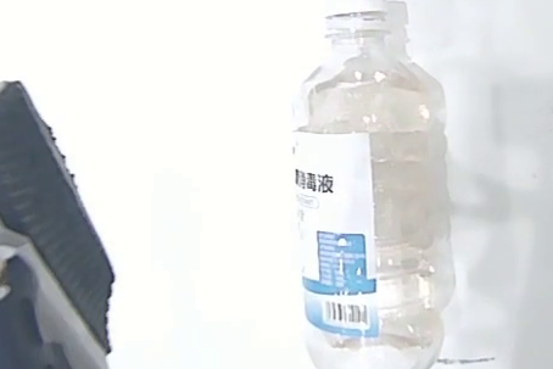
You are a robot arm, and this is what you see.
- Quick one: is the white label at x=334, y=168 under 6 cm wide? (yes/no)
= yes
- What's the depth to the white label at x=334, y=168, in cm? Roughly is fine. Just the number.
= 25
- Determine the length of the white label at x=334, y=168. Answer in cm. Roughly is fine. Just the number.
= 9
